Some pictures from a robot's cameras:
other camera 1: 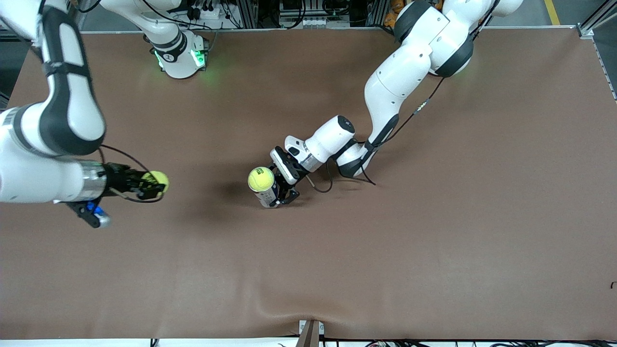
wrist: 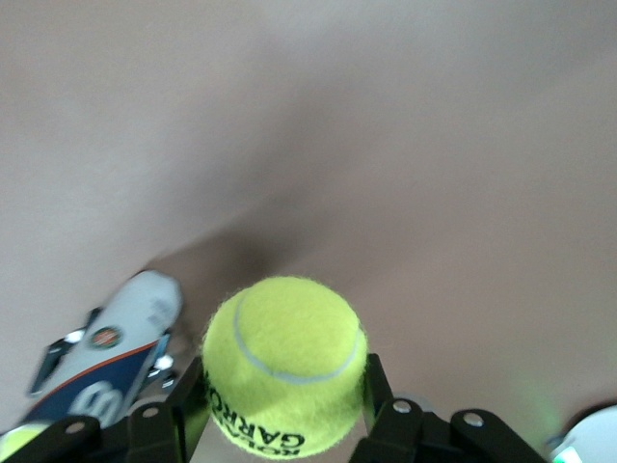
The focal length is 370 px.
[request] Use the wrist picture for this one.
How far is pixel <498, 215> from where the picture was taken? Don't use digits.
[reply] Three hundred ninety-six millimetres
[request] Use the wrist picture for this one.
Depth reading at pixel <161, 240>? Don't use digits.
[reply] Four hundred thirty-three millimetres
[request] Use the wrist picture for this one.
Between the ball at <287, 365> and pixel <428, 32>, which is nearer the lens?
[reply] The ball at <287, 365>
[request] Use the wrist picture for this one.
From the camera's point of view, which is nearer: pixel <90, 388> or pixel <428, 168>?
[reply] Pixel <90, 388>
